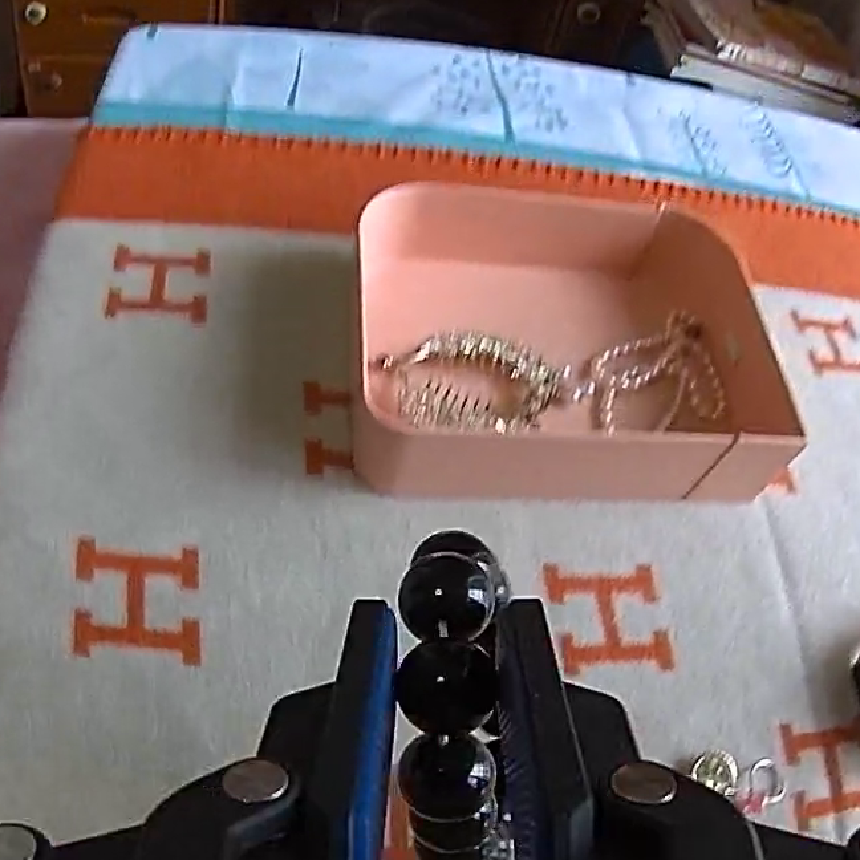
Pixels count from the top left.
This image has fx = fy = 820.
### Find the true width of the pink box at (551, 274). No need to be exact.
The pink box at (551, 274) is roughly 0.18 m across.

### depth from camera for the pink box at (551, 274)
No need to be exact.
The distance from the camera to the pink box at (551, 274) comes out to 0.39 m.

